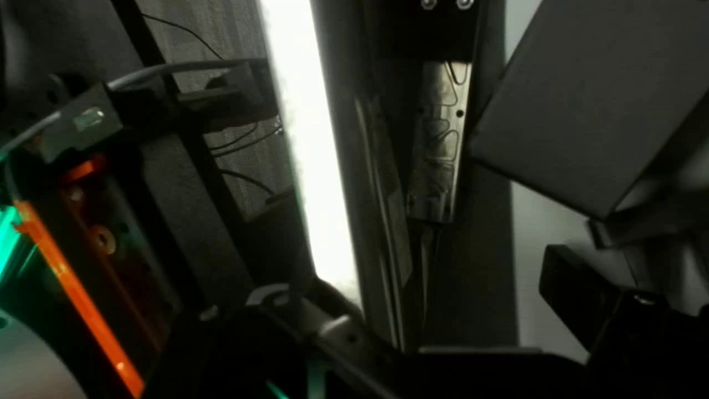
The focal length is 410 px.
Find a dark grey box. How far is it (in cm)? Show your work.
Location: (586, 106)
Edge pixels: (519, 44), (678, 127)
Span in the image = √((678 - 519)² + (127 - 44)²) = 179 px
Real span ≈ 4.5 cm
Distance from the camera = focal length · real span / span in the image = 410 · 4.5 / 179 = 10.3 cm
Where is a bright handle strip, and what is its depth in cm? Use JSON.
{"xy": [315, 143], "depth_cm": 11.7}
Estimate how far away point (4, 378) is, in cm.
23.9
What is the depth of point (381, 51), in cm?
15.6
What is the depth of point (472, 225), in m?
0.174
